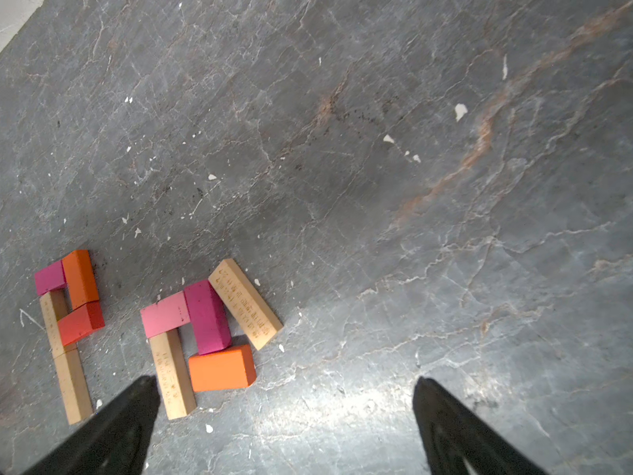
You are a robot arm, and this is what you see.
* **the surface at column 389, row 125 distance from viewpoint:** 20.8 cm
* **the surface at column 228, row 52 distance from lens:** 24.9 cm
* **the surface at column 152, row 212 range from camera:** 27.1 cm
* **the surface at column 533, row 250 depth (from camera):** 18.3 cm
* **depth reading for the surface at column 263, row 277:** 23.4 cm
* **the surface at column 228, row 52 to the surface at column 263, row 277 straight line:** 20.3 cm
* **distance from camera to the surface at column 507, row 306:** 18.6 cm
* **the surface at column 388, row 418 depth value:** 20.4 cm
